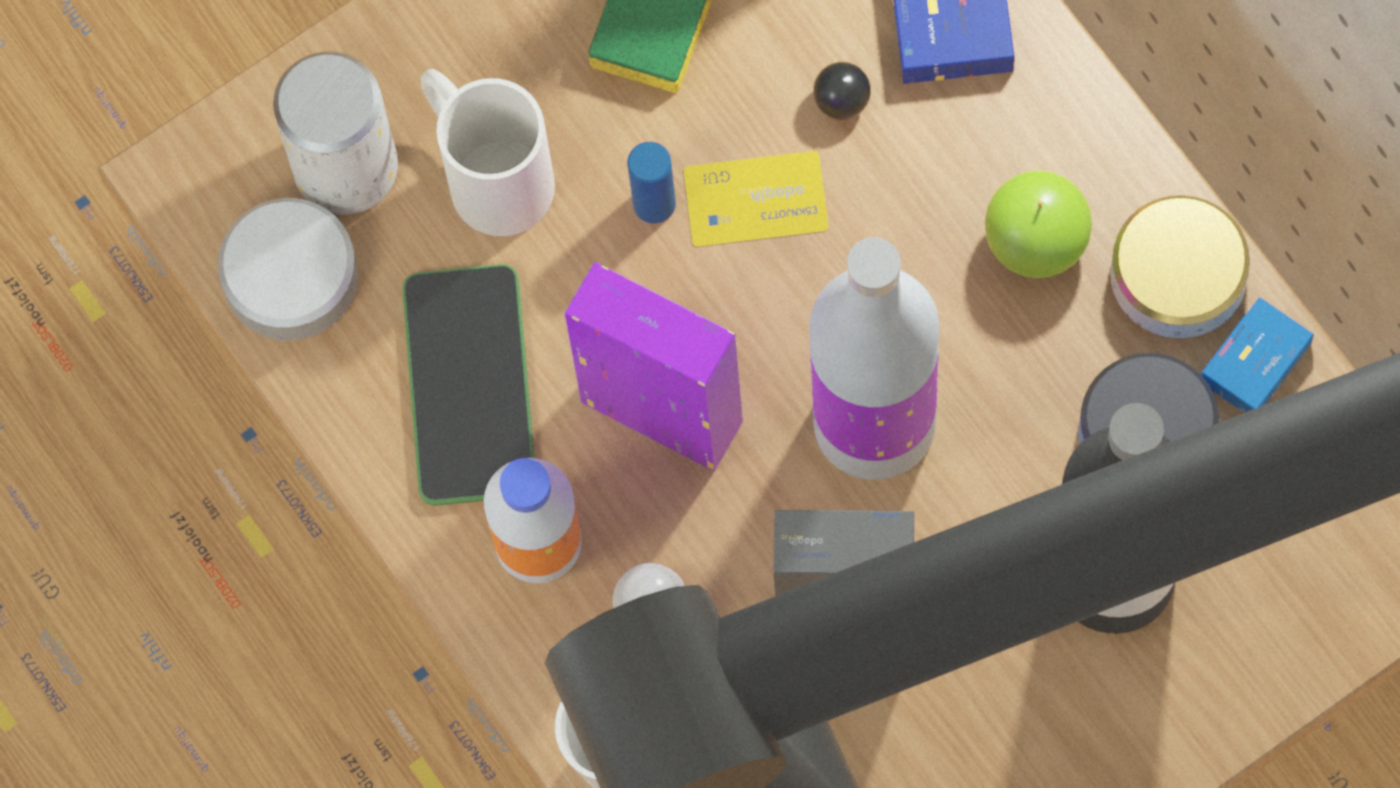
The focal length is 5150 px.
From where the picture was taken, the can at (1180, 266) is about 3.18m away.
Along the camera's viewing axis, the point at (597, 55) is 3.25m out.
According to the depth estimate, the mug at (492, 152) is 3.25m from the camera.
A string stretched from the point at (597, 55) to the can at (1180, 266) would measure 0.39m.
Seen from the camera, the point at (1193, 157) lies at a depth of 3.64m.
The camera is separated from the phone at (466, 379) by 3.20m.
